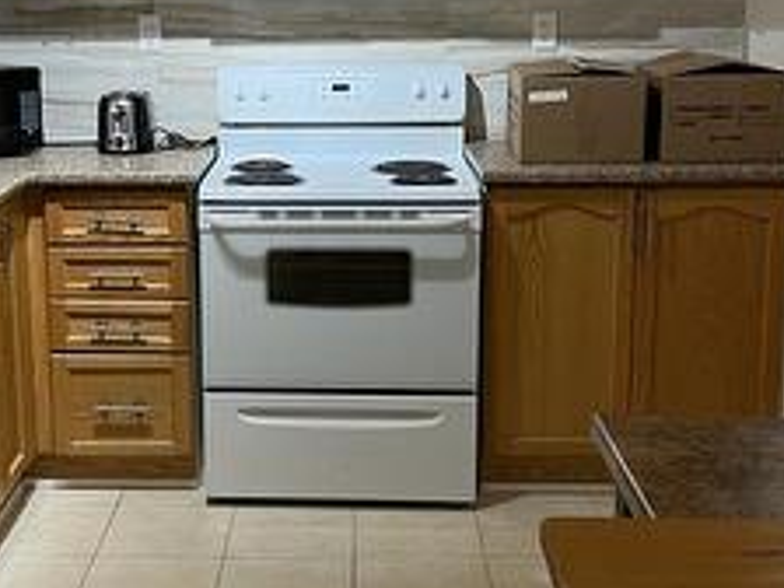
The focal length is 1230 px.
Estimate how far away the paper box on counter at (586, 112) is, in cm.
335.4
